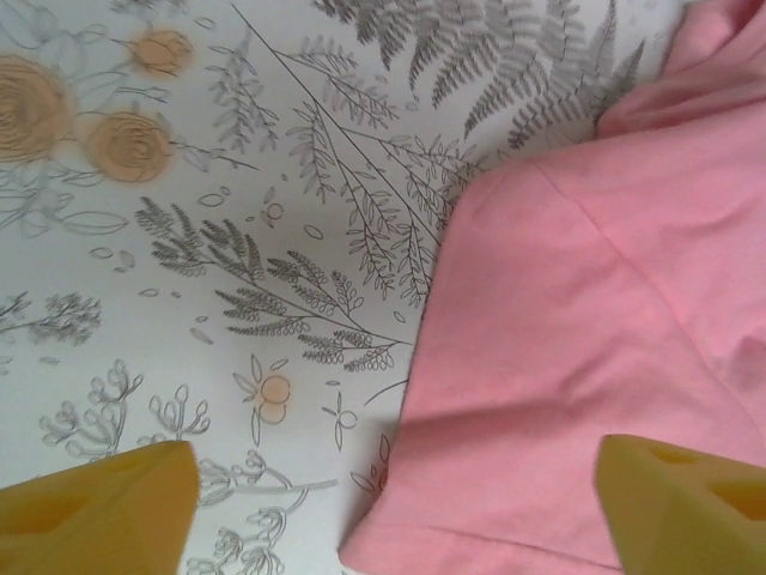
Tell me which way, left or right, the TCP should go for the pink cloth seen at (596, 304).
right
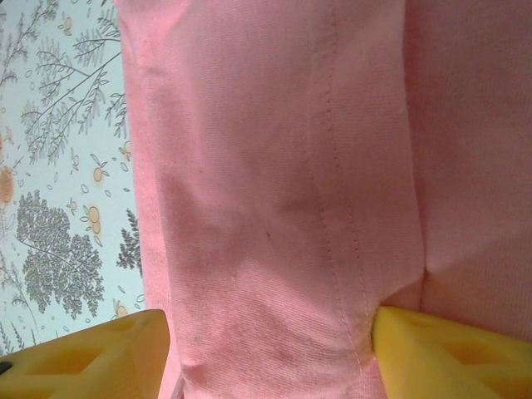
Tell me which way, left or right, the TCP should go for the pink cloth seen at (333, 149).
right
